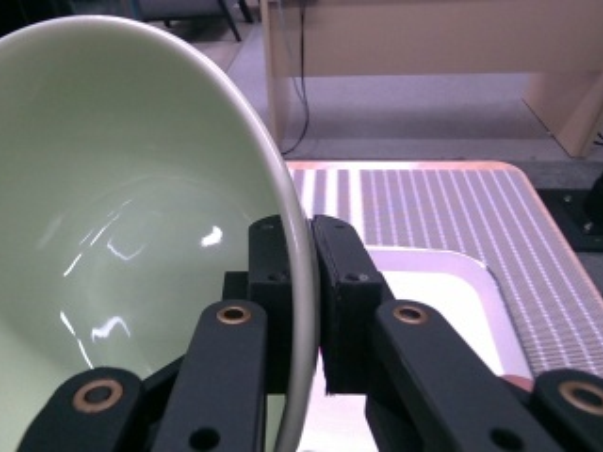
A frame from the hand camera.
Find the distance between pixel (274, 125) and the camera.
approximately 1.663 meters
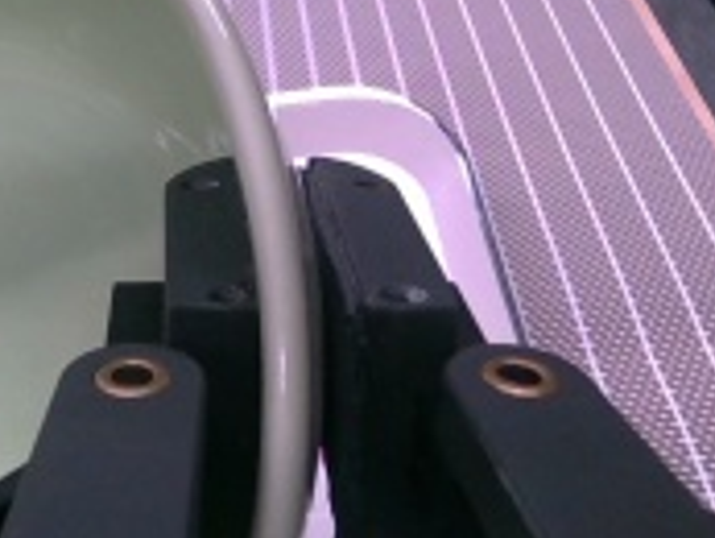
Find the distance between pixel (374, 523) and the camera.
approximately 0.078 meters
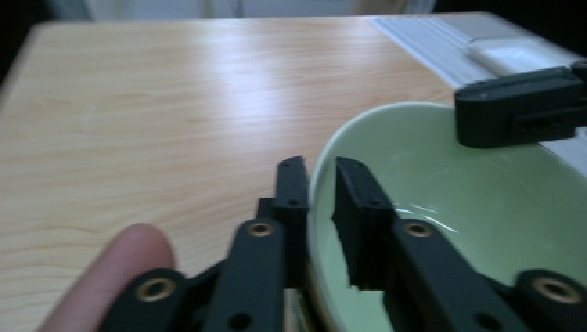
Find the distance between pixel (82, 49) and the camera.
approximately 0.356 meters
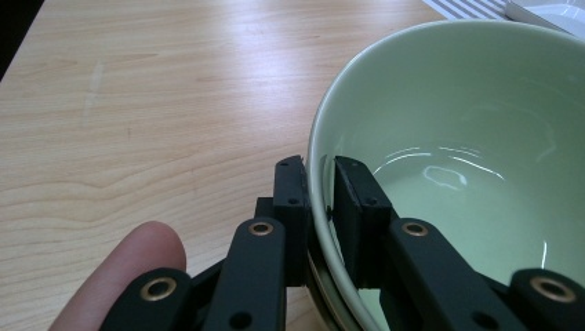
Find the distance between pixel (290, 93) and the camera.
approximately 0.269 meters
